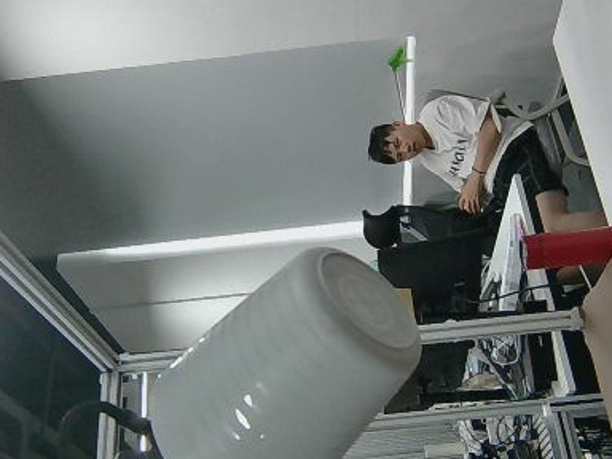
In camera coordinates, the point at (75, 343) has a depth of 129 cm.
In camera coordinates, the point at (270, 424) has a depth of 31 cm.
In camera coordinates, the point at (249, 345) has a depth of 32 cm.
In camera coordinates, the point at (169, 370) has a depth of 35 cm.
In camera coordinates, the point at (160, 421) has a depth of 34 cm.
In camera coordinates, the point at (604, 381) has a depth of 132 cm.
